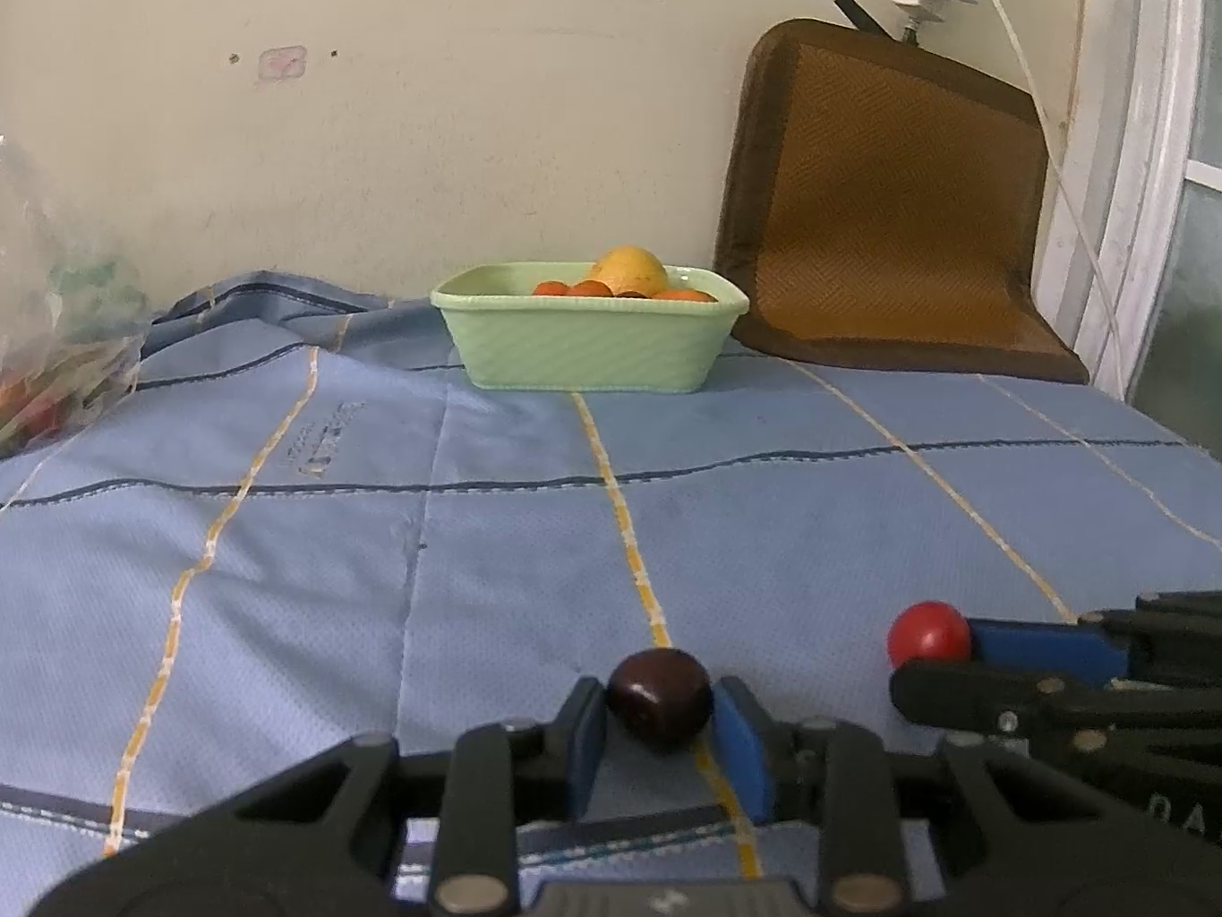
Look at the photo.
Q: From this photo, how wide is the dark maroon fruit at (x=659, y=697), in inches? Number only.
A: 1.0
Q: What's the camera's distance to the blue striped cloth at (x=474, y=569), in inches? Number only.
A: 8.5
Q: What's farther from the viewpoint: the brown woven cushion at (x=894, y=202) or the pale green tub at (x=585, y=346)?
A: brown woven cushion
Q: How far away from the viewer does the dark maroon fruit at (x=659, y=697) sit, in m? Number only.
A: 0.152
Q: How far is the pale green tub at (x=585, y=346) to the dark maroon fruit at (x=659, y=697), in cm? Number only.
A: 23.3
